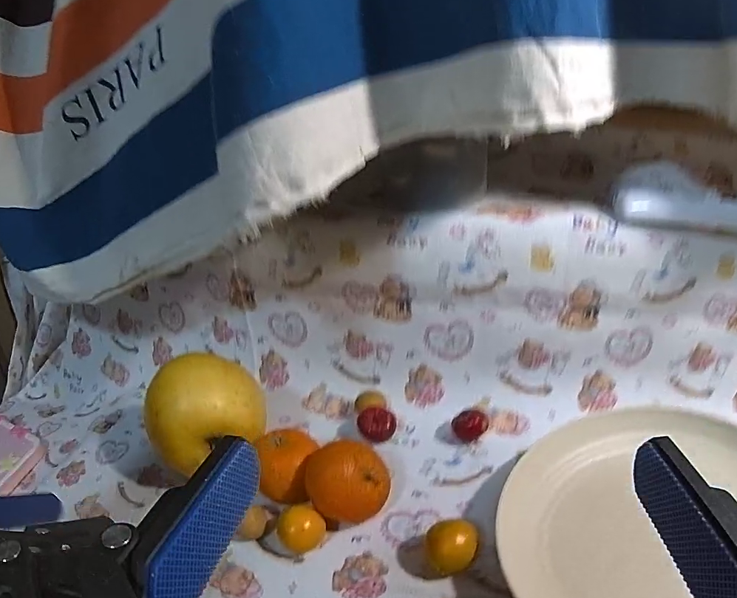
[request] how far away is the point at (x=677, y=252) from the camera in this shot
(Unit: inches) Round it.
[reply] around 10 in
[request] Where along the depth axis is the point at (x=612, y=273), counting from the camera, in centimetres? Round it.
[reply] around 26 cm
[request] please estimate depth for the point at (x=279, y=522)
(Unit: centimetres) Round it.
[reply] around 23 cm
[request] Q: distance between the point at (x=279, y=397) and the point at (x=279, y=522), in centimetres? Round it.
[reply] around 15 cm
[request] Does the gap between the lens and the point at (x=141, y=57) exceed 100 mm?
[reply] yes
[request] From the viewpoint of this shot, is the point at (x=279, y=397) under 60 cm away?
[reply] yes
